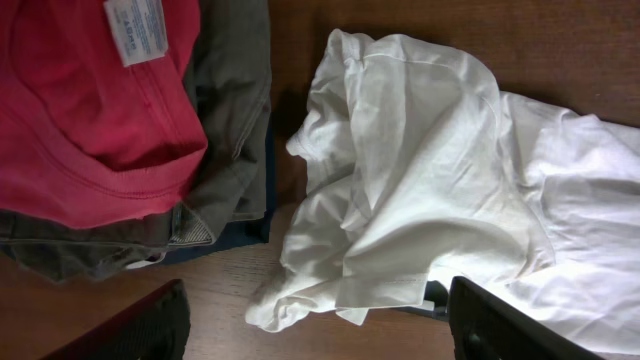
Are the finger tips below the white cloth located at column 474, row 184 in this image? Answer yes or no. yes
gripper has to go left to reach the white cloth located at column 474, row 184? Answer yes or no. no
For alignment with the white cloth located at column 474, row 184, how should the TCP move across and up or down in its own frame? right 10.4 cm, down 2.6 cm
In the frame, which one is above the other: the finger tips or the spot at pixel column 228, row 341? the finger tips
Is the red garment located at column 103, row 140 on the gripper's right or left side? left
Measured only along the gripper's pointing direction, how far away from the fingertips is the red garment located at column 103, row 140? 10.9 cm
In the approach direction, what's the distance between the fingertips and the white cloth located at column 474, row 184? 12.4 cm
